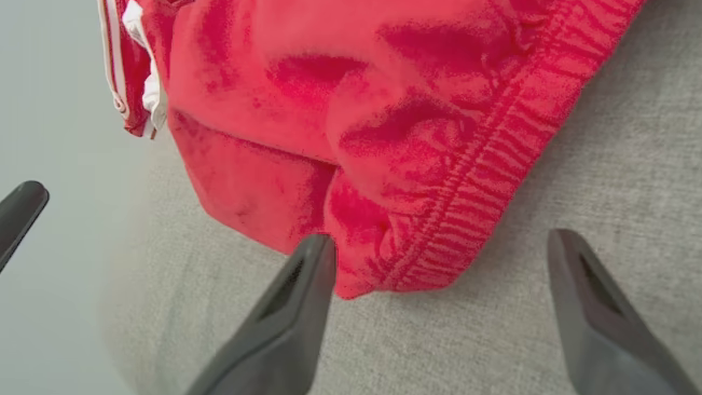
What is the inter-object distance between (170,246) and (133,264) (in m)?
0.07

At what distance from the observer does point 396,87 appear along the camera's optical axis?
137mm

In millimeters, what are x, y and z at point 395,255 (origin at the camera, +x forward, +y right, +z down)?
(144, 12, 16)

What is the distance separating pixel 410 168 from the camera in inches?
5.42

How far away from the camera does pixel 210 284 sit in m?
0.30

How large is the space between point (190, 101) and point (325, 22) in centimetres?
7.7

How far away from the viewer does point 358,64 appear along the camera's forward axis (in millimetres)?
153

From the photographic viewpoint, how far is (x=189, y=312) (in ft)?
1.03

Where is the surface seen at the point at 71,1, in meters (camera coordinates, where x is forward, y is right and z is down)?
(0.832, -0.404, -0.286)

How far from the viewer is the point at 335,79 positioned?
16.6cm

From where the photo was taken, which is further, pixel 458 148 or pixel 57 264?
pixel 57 264

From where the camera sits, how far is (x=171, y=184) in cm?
40.4

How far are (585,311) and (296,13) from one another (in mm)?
133

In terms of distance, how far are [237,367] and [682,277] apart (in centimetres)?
9.5

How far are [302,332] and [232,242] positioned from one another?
0.21 metres

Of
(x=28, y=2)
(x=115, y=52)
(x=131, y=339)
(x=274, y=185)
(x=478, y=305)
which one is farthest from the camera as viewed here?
(x=28, y=2)

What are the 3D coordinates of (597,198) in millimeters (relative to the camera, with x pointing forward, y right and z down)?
(132, 65, 0)

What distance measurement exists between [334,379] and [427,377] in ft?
0.15

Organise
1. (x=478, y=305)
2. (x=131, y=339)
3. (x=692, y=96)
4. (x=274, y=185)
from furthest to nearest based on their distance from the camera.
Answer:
(x=131, y=339) → (x=274, y=185) → (x=478, y=305) → (x=692, y=96)

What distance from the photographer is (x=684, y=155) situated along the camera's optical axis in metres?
0.12

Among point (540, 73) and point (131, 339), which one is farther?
point (131, 339)

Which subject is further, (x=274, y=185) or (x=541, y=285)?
(x=274, y=185)

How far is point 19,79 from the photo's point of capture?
0.81 meters
